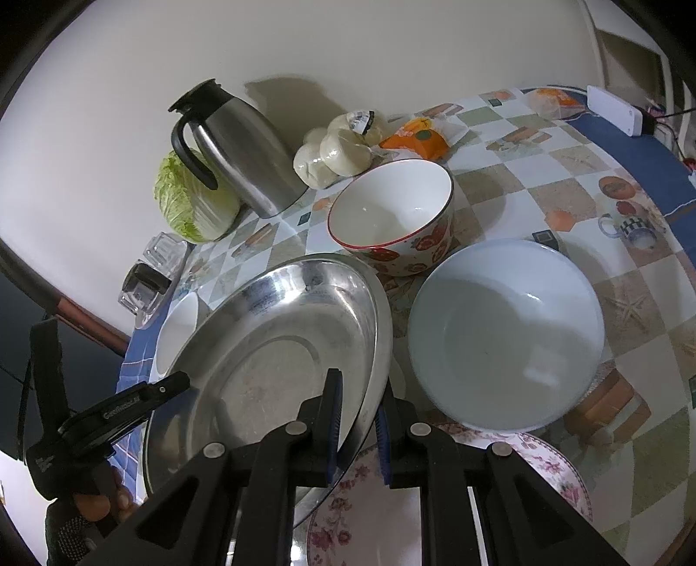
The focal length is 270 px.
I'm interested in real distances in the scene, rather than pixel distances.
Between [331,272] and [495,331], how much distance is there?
12.3 cm

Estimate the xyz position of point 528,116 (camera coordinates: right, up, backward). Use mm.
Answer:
(271, 293, -264)

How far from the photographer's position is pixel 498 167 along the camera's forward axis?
244mm

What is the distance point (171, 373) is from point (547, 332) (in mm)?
314

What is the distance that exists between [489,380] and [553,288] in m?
0.072

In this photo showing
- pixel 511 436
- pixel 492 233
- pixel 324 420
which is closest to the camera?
pixel 324 420

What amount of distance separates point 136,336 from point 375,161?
0.714m

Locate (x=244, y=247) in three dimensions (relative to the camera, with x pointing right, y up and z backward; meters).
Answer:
(-0.184, 0.101, -0.423)

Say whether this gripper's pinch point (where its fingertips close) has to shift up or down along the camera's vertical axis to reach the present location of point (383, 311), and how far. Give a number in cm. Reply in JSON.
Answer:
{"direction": "up", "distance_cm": 3.4}

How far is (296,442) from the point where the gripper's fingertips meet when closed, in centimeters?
6.0

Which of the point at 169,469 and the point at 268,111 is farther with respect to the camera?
the point at 268,111

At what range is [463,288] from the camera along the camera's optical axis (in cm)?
16.4

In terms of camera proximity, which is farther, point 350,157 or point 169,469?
point 350,157

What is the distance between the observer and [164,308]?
1.646 ft

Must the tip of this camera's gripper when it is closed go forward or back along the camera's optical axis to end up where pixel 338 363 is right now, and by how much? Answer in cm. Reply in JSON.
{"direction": "forward", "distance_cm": 3.7}

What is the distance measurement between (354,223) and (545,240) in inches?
6.96

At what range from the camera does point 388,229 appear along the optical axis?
0.273 meters

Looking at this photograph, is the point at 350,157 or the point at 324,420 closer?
the point at 324,420

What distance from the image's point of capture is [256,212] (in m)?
0.446

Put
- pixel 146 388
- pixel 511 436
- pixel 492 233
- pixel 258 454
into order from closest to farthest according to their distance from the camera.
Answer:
pixel 258 454
pixel 511 436
pixel 146 388
pixel 492 233

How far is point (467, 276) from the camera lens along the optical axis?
6.38 inches

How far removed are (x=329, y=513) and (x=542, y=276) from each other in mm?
208

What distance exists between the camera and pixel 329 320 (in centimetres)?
19.2

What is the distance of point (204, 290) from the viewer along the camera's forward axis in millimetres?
426

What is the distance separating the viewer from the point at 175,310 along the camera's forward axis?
318mm

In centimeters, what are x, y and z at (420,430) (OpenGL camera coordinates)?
(2.1, -3.9, -7.6)

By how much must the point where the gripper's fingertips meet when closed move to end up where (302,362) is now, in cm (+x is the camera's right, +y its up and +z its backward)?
(-3.7, -0.2, -5.5)
